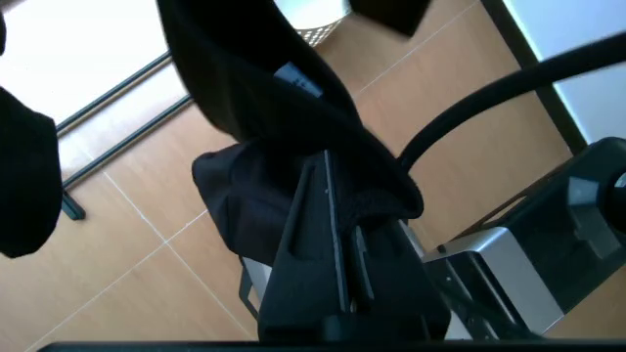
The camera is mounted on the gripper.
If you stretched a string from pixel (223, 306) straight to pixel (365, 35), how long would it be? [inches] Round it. 48 inches
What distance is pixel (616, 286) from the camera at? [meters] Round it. 1.56 meters
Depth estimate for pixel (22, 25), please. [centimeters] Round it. 108 centimeters
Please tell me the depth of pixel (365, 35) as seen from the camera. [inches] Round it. 50 inches
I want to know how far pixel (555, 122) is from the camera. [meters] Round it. 1.42 meters
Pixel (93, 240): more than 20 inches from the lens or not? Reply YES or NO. YES
